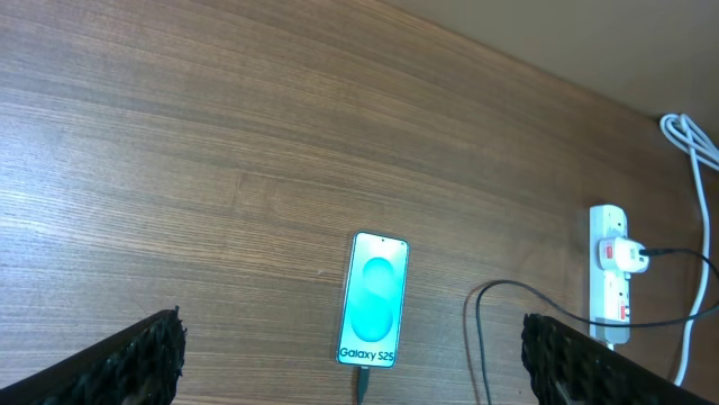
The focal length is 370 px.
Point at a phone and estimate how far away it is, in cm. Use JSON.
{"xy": [367, 343], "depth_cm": 40.4}
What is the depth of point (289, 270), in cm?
39.6
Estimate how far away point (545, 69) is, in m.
0.608
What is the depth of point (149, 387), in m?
0.083
